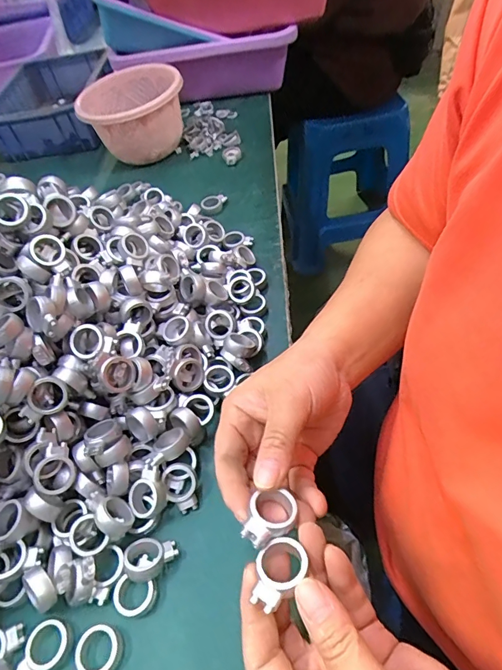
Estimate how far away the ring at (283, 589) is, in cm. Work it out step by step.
Opposite edges: (297, 541), (253, 604)
Physical size ≈ 3.7 cm
Size in the image = sqrt((297 - 253)^2 + (604 - 541)^2) = 77 px
Focal length ≈ 420 px
Distance from the camera = focal length * physical size / size in the image = 420 * 3.7 / 77 = 20.2 cm
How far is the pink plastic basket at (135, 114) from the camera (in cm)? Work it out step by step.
Opposite edges: (75, 114), (181, 114)
Physical size ≈ 14.1 cm
Size in the image = 181 - 75 = 106 px
Distance from the camera = focal length * physical size / size in the image = 420 * 14.1 / 106 = 55.9 cm
